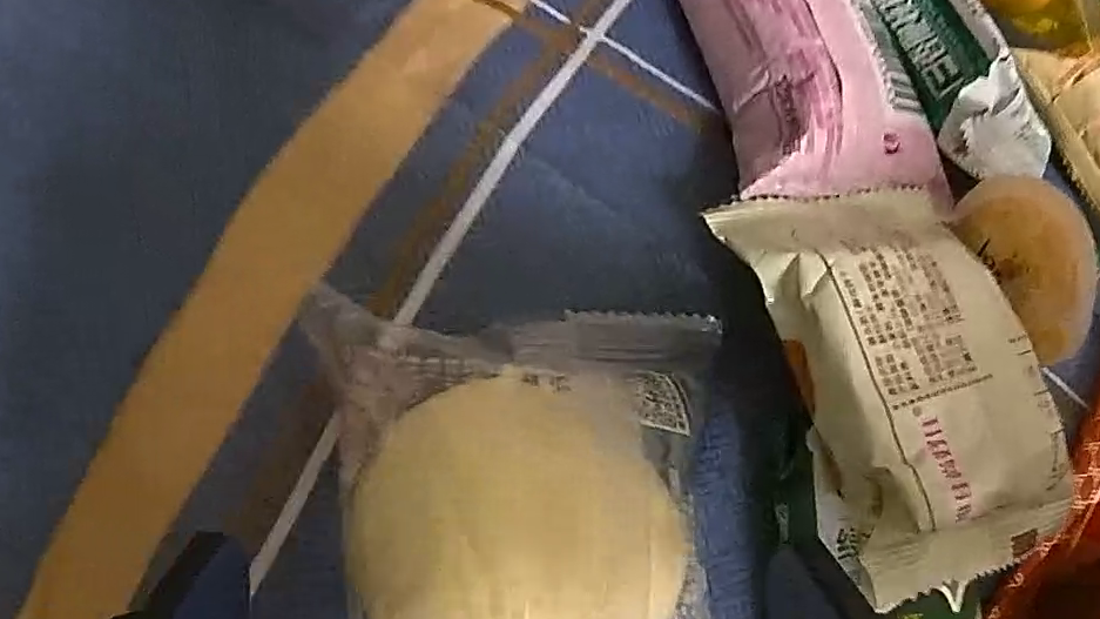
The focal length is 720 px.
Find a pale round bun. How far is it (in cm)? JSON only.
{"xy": [514, 527], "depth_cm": 10.4}
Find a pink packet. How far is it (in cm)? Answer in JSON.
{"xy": [821, 103], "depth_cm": 13.6}
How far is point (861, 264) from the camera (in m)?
0.123
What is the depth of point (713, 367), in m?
0.152
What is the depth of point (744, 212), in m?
0.142
